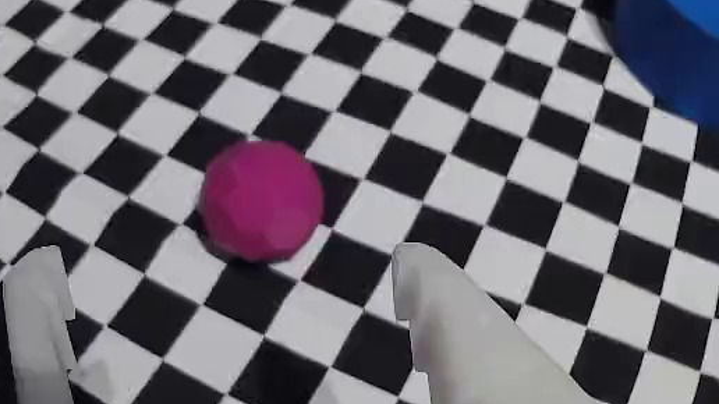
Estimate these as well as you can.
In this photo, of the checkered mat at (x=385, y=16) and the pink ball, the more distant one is the checkered mat.
